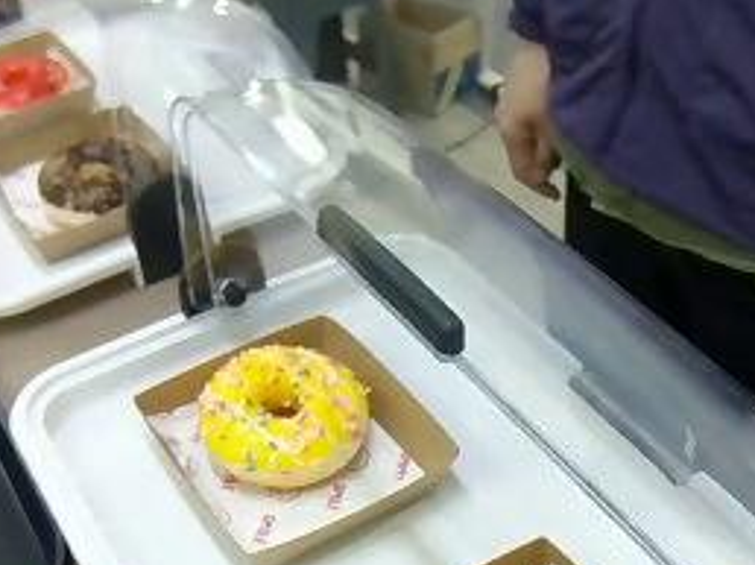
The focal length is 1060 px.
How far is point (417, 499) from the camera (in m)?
0.568
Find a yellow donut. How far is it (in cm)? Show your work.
Location: (285, 417)
Edges: (200, 417), (367, 417)
Apparent size = 367 - 200 = 167 px
True size ≈ 9.2 cm
Distance from the camera = focal length * true size / apparent size = 1060 * 9.2 / 167 = 58.4 cm
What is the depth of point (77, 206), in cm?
75.3
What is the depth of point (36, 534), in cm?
56.5
